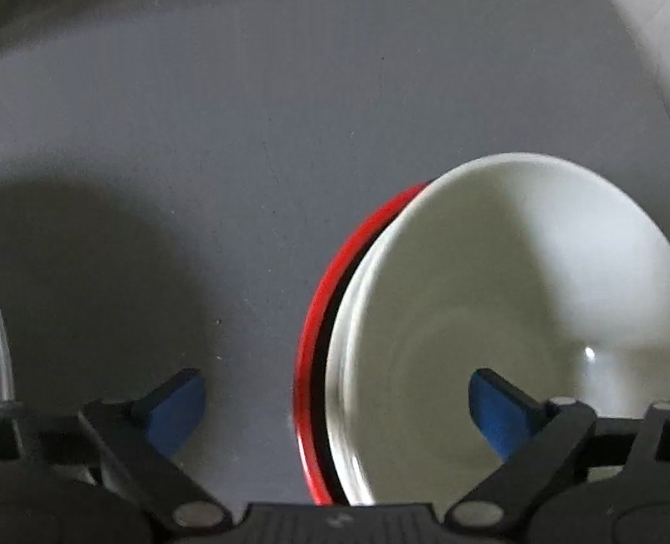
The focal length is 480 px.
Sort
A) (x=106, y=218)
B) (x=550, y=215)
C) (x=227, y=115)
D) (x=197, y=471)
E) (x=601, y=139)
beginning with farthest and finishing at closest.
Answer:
(x=601, y=139)
(x=227, y=115)
(x=106, y=218)
(x=197, y=471)
(x=550, y=215)

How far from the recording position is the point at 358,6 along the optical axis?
29.2cm

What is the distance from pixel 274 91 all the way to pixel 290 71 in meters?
0.02

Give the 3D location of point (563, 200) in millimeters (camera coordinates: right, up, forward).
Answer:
(81, 25, 156)

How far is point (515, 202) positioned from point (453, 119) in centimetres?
14.3

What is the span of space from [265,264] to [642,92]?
36.6 centimetres

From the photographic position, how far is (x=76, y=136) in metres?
0.23

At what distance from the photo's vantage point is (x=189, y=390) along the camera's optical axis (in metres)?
0.12

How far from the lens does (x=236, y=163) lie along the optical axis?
244 millimetres

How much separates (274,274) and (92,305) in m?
0.09

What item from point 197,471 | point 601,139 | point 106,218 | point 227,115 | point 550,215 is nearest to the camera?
point 550,215

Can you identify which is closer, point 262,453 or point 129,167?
point 262,453

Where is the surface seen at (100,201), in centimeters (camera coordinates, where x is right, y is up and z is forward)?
(-12.0, 3.5, 22.3)

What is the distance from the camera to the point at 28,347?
0.648 feet

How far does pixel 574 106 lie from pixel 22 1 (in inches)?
16.14

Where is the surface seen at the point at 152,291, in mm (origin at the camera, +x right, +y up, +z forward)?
(-87, -10, 218)

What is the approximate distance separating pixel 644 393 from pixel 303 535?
16.4cm

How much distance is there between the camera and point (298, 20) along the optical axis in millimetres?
279

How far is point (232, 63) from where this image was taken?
0.26 metres

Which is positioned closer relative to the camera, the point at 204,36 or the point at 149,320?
the point at 149,320

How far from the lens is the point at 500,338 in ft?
0.63

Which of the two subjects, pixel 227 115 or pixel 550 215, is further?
pixel 227 115

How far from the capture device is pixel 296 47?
0.892 ft
